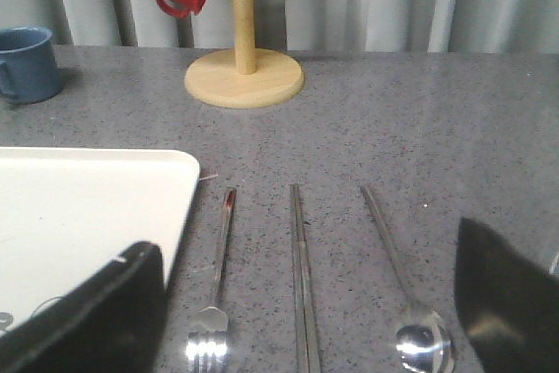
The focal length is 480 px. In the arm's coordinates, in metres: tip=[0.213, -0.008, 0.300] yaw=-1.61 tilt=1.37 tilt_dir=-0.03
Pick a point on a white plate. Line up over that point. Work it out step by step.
White plate: at (68, 207)
Going straight down, the gripper lands: below the image
Error right in the image ≈ -0.209 m
Error up in the image ≈ 0.236 m
Image right, in the arm's axes = (cos(yaw), sin(yaw)) = (cos(-1.61), sin(-1.61)) = (-0.039, -0.999)
Image up, in the arm's axes = (-sin(yaw), cos(yaw)) = (0.999, -0.039)
Move = error right × image right + error up × image up = -0.209 × (-0.039, -0.999) + 0.236 × (0.999, -0.039) = (0.244, 0.200) m
Target = tip + move = (0.213, -0.008) + (0.244, 0.200) = (0.457, 0.192) m
Distance to move = √(0.244² + 0.200²) = 0.315 m
Lined up before moving (within 0.02 m)? 0.315 ≥ 0.02, so no
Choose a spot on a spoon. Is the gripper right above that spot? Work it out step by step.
Spoon: at (423, 338)
Going straight down, the gripper lands: below the image
Error right in the image ≈ 0.067 m
Error up in the image ≈ 0.120 m
Image right, in the arm's axes = (cos(yaw), sin(yaw)) = (cos(-1.61), sin(-1.61)) = (-0.039, -0.999)
Image up, in the arm's axes = (-sin(yaw), cos(yaw)) = (0.999, -0.039)
Move = error right × image right + error up × image up = 0.067 × (-0.039, -0.999) + 0.120 × (0.999, -0.039) = (0.117, -0.072) m
Target = tip + move = (0.213, -0.008) + (0.117, -0.072) = (0.330, -0.080) m
Distance to move = √(0.117² + (-0.072)²) = 0.137 m
Lined up (within 0.02 m)? 0.137 ≥ 0.02, so no
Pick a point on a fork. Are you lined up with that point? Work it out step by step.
Fork: at (206, 347)
Going straight down, the gripper lands: below the image
Error right in the image ≈ -0.071 m
Error up in the image ≈ 0.107 m
Image right, in the arm's axes = (cos(yaw), sin(yaw)) = (cos(-1.61), sin(-1.61)) = (-0.039, -0.999)
Image up, in the arm's axes = (-sin(yaw), cos(yaw)) = (0.999, -0.039)
Move = error right × image right + error up × image up = -0.071 × (-0.039, -0.999) + 0.107 × (0.999, -0.039) = (0.110, 0.067) m
Target = tip + move = (0.213, -0.008) + (0.110, 0.067) = (0.323, 0.059) m
Distance to move = √(0.110² + 0.067²) = 0.129 m
Lined up (within 0.02 m)? 0.129 ≥ 0.02, so no
